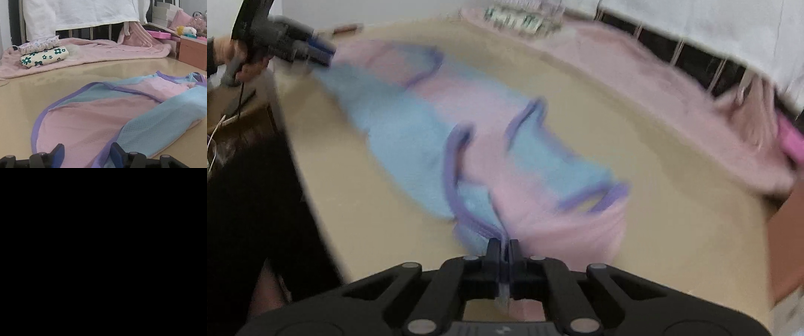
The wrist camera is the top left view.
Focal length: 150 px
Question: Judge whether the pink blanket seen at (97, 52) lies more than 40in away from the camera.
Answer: no

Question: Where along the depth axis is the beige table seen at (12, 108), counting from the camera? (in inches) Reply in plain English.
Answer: From the viewpoint of this photo, the beige table seen at (12, 108) is 9.9in away.

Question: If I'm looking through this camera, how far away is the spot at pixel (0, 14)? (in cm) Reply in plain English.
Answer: Measured from the camera, the spot at pixel (0, 14) is 63.8cm away.

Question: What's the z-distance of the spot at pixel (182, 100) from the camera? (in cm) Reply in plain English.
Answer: In this image, the depth of the spot at pixel (182, 100) is roughly 24.9cm.

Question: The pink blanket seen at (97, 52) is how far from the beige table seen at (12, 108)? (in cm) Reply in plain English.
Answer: The segment joining the beige table seen at (12, 108) and the pink blanket seen at (97, 52) has a length of 46.8cm.

